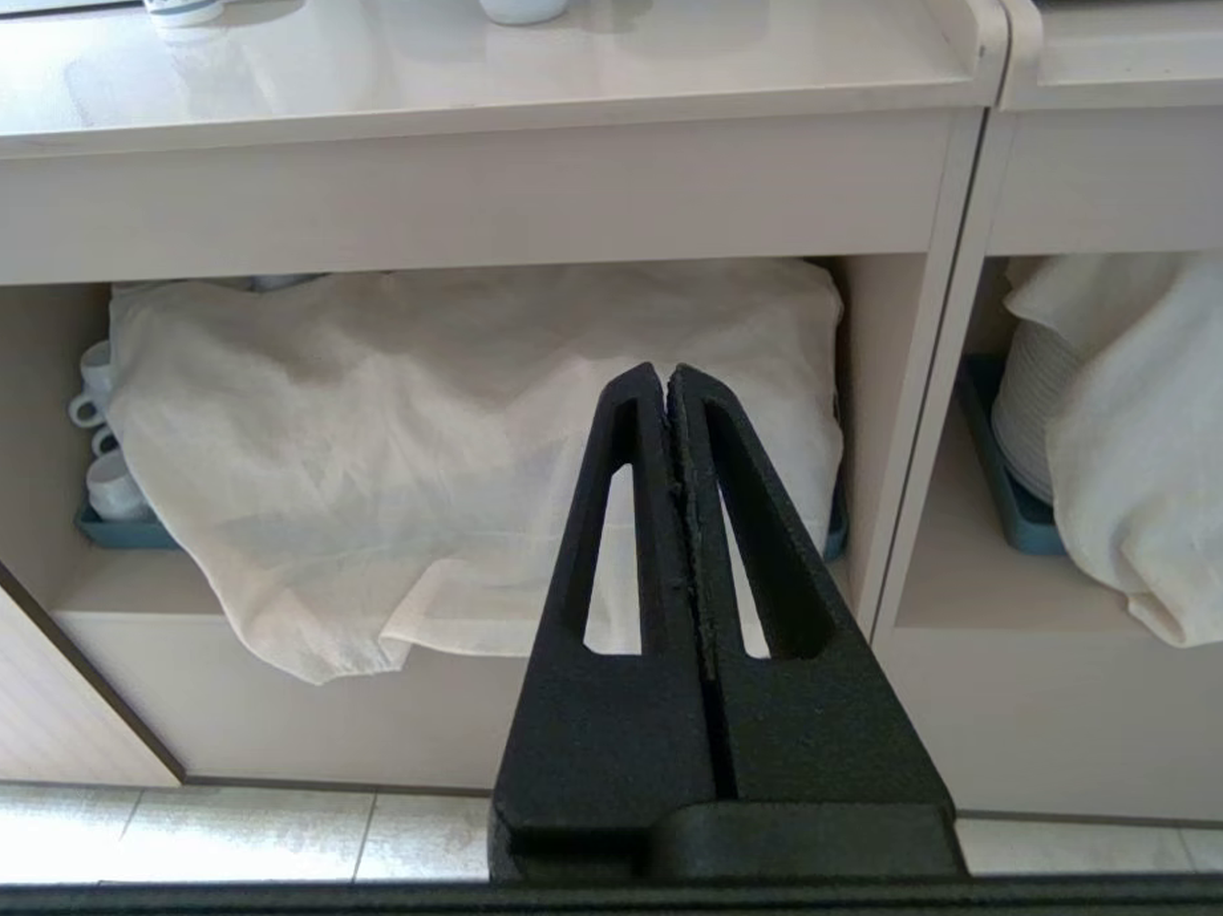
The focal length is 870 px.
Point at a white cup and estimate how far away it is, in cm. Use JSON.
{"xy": [116, 495], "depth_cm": 89.5}
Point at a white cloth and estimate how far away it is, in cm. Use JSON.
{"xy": [352, 413], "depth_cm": 79.4}
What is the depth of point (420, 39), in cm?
56.2
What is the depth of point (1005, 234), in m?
0.502
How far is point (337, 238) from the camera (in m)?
0.537
